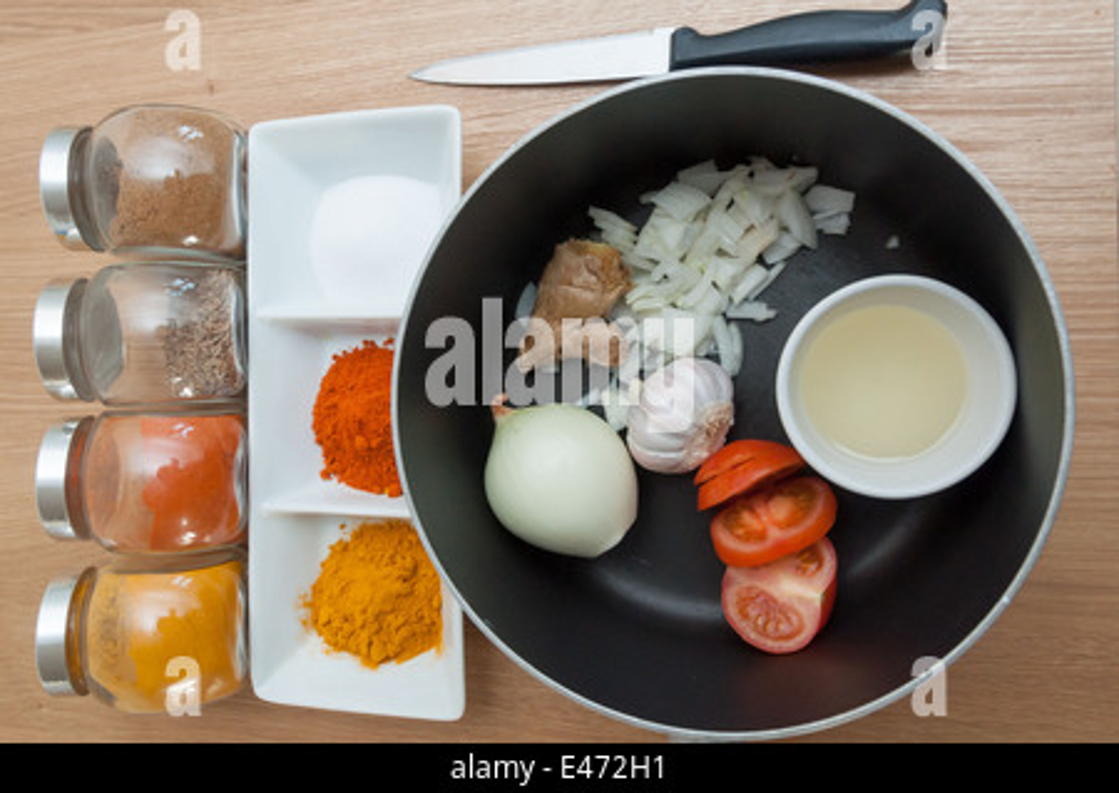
Q1. depth of the yellow spice in jar at x=165, y=635
In centimetres, please.
A1. approximately 42.0 cm

Q2. Depth estimate for the small white bowl, please. In centimetres, please.
A2. approximately 38.5 cm

Q3. i need the depth for the spot at x=953, y=321
In centimetres, please.
A3. approximately 38.0 cm

Q4. Between the yellow spice in jar at x=165, y=635 and the white rectangular dish at x=299, y=324, how far is it in centimetres?
A4. approximately 14.2 cm

Q5. Distance of the glass spice jar at x=145, y=334 from camera < 20 cm?
A5. no

Q6. Checking: how far is the chopped onion at x=714, y=257 from my camera right now in centimetres?
A6. approximately 42.0 cm

Q7. Checking: how far is the white rectangular dish from my camera right now in centimetres?
A7. approximately 42.8 cm

